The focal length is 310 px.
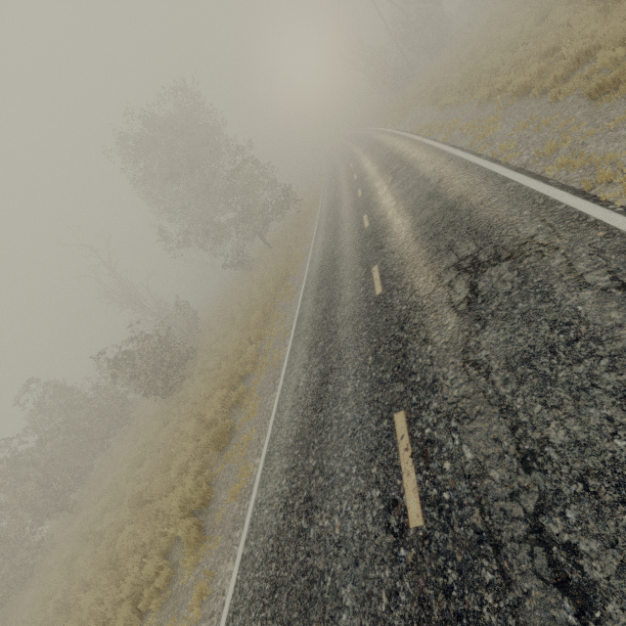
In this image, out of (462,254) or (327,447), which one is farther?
(462,254)

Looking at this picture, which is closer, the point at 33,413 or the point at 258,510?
the point at 258,510

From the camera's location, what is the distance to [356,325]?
289 inches

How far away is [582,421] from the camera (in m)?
2.93

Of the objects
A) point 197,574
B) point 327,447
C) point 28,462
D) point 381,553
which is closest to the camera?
point 381,553

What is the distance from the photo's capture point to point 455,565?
2904 mm

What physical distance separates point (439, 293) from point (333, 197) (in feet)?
60.2

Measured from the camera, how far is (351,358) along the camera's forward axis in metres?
6.57

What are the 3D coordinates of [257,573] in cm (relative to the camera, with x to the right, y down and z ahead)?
(-84, 396, 475)

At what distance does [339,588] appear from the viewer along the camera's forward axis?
3590 millimetres

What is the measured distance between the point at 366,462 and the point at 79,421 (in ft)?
79.7

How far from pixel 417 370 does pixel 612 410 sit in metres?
2.34

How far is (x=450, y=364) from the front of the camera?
4500 millimetres

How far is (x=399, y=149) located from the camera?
16.4 metres

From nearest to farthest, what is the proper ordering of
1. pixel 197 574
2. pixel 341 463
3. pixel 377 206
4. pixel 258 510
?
pixel 341 463
pixel 258 510
pixel 197 574
pixel 377 206

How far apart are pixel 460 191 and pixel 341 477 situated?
7299mm

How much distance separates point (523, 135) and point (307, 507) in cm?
970

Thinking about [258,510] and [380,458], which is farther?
[258,510]

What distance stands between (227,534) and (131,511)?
6509 millimetres

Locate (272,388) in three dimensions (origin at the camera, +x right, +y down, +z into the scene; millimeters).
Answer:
(-1201, 2242, 9258)

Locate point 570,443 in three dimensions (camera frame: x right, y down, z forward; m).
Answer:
(2.37, 1.20, 2.88)

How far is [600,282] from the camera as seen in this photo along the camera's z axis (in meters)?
3.72

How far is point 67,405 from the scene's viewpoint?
67.6 ft
